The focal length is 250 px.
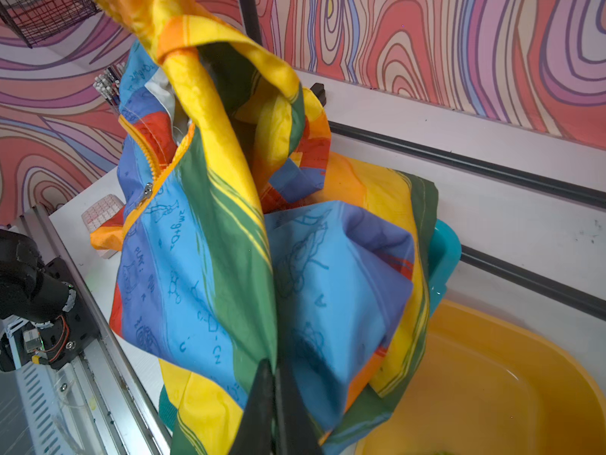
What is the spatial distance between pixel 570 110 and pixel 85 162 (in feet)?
3.269

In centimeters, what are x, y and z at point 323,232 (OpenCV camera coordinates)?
(0.9, 0.2, 12.1)

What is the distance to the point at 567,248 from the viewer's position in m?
0.384

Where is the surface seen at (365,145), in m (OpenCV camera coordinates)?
(0.122, -0.153, 0.531)

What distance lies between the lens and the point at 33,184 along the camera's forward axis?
503 mm

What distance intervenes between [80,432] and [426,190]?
493 millimetres

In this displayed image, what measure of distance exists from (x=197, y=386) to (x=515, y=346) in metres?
0.304

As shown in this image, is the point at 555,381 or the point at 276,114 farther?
the point at 555,381

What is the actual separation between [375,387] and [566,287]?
28.1 cm

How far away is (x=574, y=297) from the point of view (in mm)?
322

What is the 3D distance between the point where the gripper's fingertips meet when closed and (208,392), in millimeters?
86

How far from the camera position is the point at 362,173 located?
0.831 ft

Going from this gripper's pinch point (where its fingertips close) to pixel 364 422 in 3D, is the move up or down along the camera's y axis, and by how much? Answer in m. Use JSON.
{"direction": "down", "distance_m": 0.073}

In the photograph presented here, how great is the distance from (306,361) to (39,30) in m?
0.704

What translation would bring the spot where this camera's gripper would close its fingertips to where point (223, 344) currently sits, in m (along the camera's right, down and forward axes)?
(-0.025, -0.002, 0.015)

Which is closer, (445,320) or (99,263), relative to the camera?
(445,320)

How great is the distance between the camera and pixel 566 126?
513 millimetres

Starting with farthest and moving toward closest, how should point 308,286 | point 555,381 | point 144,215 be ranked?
point 555,381, point 144,215, point 308,286

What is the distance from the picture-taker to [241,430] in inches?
2.41

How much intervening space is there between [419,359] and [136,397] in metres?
0.343

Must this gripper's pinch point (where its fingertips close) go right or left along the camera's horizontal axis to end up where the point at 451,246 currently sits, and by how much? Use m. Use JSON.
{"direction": "right", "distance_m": 0.159}

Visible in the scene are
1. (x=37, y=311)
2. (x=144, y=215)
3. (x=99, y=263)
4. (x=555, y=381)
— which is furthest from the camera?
(x=99, y=263)

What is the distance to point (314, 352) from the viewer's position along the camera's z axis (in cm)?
10.7

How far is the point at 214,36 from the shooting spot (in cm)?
8.7

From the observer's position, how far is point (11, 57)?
407mm

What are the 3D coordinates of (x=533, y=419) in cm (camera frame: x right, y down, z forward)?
(22.4, 17.7, 28.1)

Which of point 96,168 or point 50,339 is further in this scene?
point 96,168
